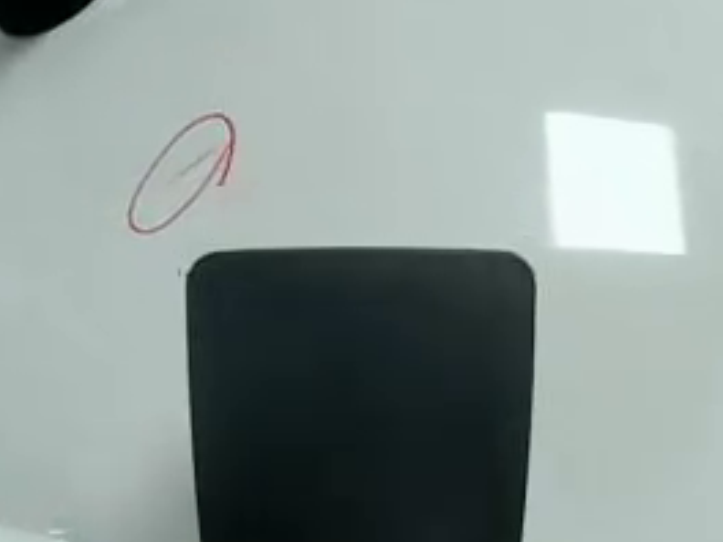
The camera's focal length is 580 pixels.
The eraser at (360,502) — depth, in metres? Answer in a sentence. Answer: From the look of it, the eraser at (360,502) is 0.080 m from the camera.
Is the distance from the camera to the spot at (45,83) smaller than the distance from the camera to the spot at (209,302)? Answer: No
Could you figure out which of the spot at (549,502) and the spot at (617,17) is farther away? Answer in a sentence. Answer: Comparing the spot at (549,502) with the spot at (617,17), the object at greater depth is the spot at (617,17).
